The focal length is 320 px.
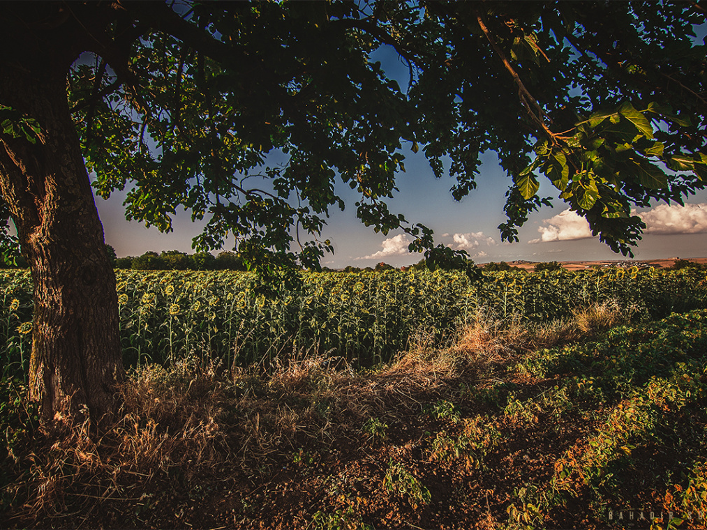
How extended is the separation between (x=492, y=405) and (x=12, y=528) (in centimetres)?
345

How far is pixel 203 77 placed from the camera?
263cm

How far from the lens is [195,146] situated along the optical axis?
2.91m

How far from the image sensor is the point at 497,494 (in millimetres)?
1919

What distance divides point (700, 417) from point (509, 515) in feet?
6.98

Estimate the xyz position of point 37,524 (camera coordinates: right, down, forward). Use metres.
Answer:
(-1.84, 1.51, 1.90)

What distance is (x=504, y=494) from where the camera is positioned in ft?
6.27

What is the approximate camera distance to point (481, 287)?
7.10 m

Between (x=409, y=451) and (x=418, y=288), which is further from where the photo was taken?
(x=418, y=288)

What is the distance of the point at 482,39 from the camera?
2.40 m

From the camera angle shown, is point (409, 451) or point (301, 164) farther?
point (301, 164)

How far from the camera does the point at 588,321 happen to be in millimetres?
6280

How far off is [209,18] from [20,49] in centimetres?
131

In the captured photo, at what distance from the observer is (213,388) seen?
10.5ft

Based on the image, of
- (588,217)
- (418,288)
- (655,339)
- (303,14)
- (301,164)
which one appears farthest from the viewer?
(418,288)

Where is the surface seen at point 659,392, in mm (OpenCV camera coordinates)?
(2677, 1113, 2735)

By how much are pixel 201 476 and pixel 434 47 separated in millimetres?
4243

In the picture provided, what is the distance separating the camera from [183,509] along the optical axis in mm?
2006

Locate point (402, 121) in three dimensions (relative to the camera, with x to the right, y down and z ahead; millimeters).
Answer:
(360, -1044, 2324)

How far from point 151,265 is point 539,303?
27.1 meters

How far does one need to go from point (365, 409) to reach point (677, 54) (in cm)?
314

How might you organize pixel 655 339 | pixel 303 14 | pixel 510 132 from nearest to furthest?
pixel 303 14 → pixel 510 132 → pixel 655 339

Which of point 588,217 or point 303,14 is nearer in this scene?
point 303,14
